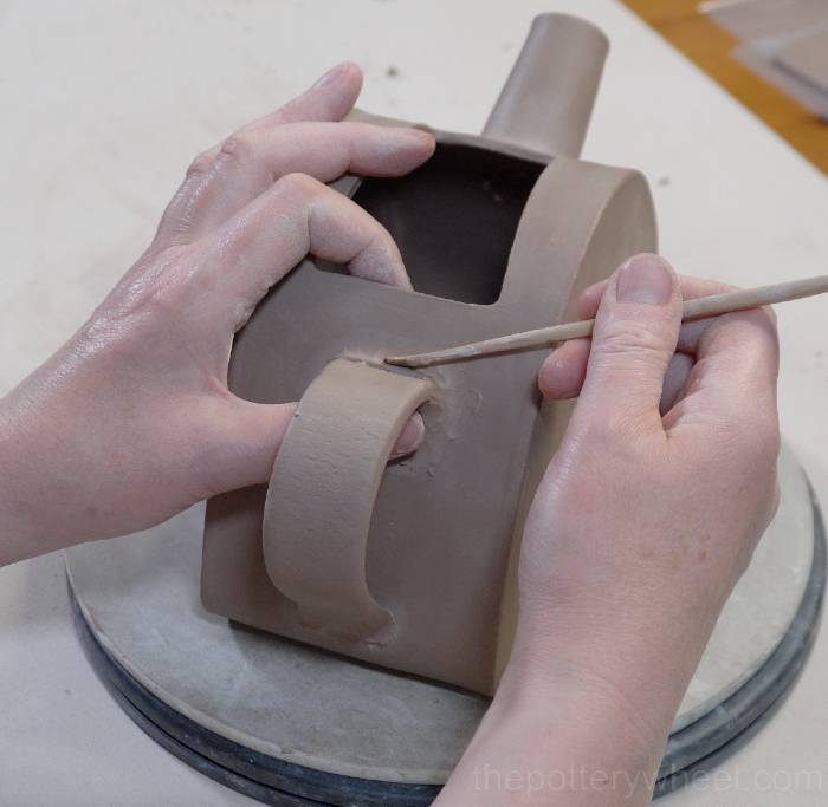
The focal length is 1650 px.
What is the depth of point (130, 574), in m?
0.57
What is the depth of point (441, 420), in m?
0.50
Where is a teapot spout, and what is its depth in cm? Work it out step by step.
Position in the image: (551, 88)
Edges: (525, 147), (580, 19)
Apparent size = sqrt((580 - 525)^2 + (147 - 19)^2) = 139 px
True size: about 5.4 cm
Depth = focal length * true size / apparent size = 1650 * 5.4 / 139 = 64.1 cm
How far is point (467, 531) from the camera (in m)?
0.50
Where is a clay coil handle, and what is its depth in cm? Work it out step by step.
Position in the image: (334, 494)
Edges: (310, 626), (357, 364)
Apparent size = sqrt((357 - 310)^2 + (626 - 364)^2) = 266 px
True size: about 7.7 cm
Depth = focal length * true size / apparent size = 1650 * 7.7 / 266 = 47.8 cm
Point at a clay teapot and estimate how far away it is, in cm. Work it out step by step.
Position in the image: (476, 416)
Edges: (319, 643), (580, 24)
Apparent size = sqrt((580 - 319)^2 + (643 - 24)^2) = 672 px
True size: about 20.9 cm
Depth = focal length * true size / apparent size = 1650 * 20.9 / 672 = 51.3 cm
